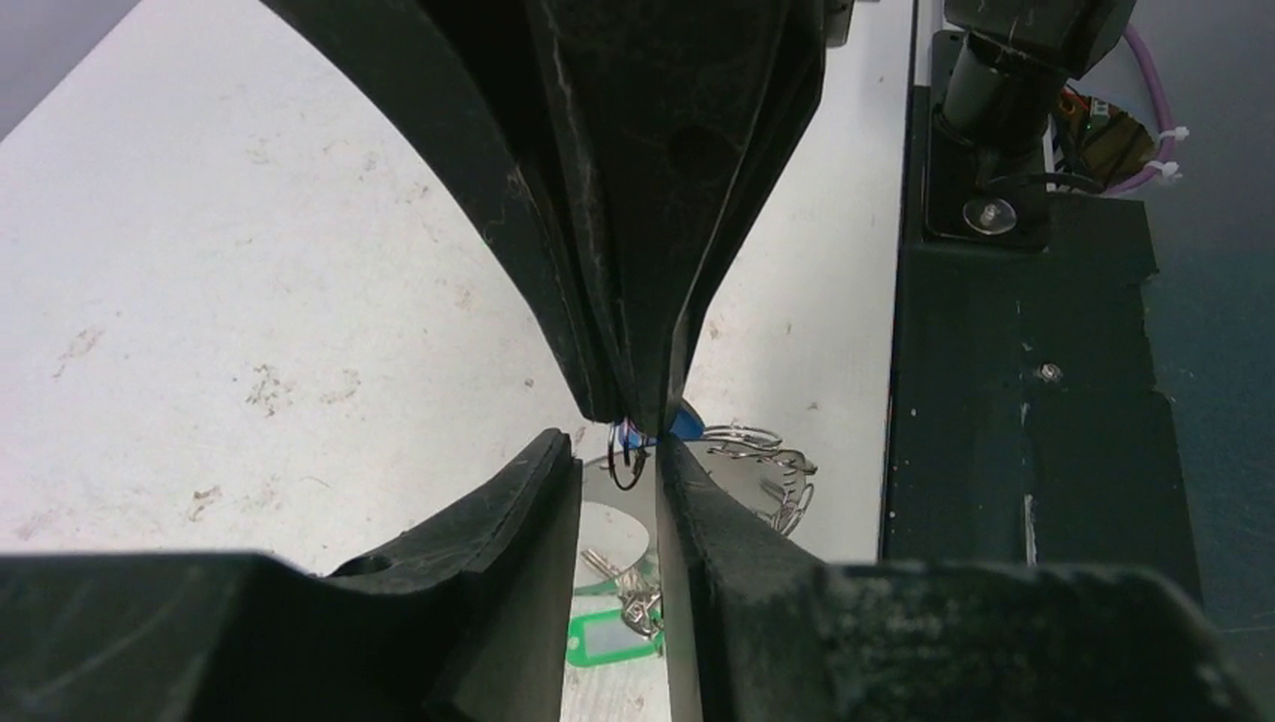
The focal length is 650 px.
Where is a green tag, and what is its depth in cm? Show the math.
Location: (603, 643)
Opposite edges: (607, 612), (617, 660)
Apparent size = √((617 − 607)² + (660 − 612)²) = 49 px
Physical size ≈ 2.1 cm
Distance from the camera = focal length × physical size / apparent size = 650 × 2.1 / 49 = 27.9 cm
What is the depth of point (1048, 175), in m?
0.372
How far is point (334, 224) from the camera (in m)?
0.445
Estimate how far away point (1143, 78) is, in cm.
45.0
